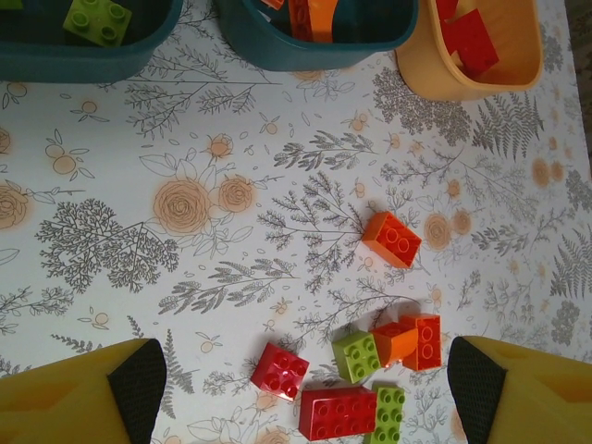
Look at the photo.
If we keep only the pixel columns to the left of the light green brick at (97, 18)'s center, is the long red brick at (338, 412)'s center kept?
a: yes b: no
-> b
In a depth map coloured red for near and blue for far, would the single orange brick at (391, 239) be bluer than the light green brick at (97, 18)?
a: yes b: no
-> a
If two balls were rolled at equal speed straight from the camera, one to the light green brick at (97, 18) and one to the single orange brick at (391, 239), which object would be hit first, the light green brick at (97, 18) or the single orange brick at (391, 239)?
a: the light green brick b: the single orange brick
-> a
To crop the light green brick at (97, 18) out of this picture while leaving the small red brick at (279, 370) in, which edge, left or right, should the crop come from?
a: left b: right
-> a
